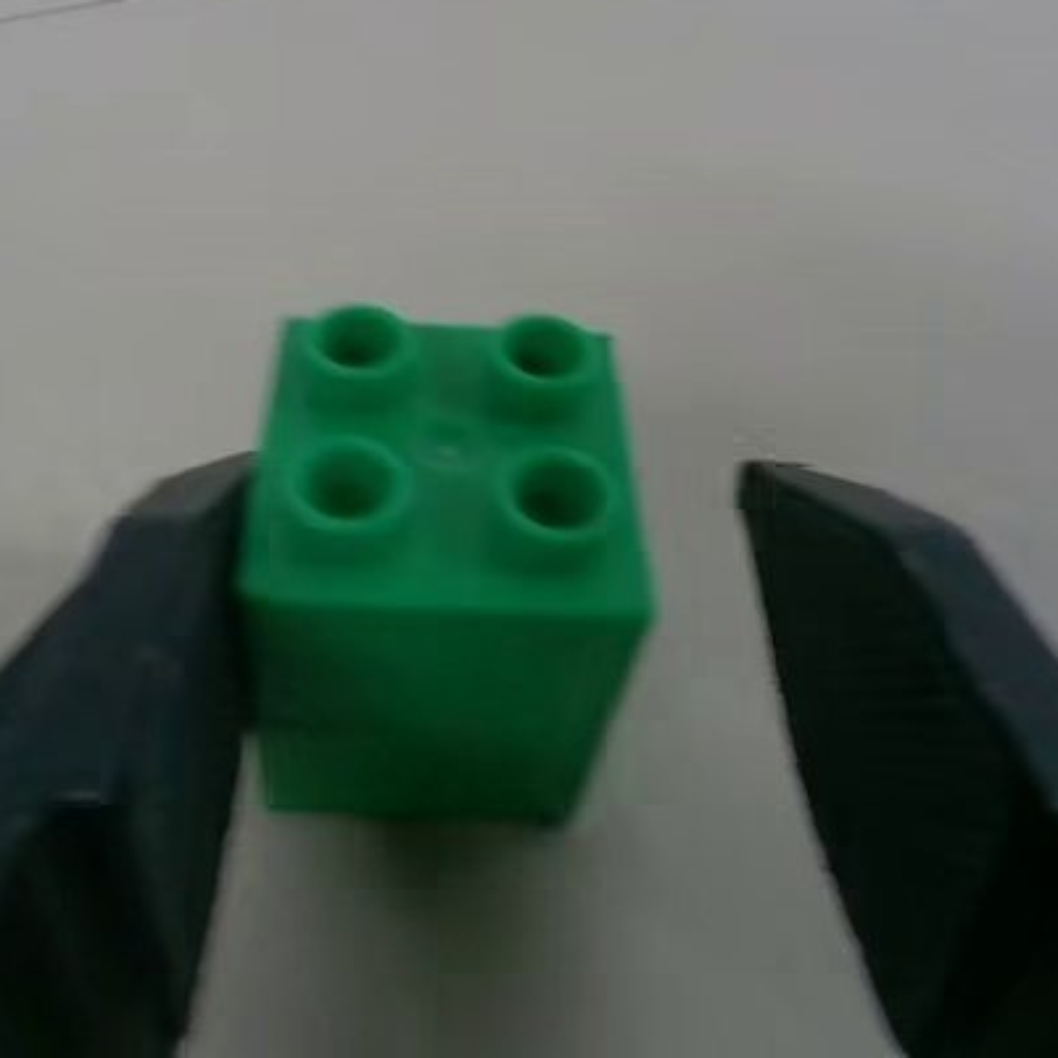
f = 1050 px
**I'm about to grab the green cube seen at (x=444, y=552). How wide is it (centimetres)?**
3.2 centimetres

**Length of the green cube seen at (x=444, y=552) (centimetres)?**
4.6 centimetres

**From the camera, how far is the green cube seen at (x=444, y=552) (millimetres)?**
78 millimetres

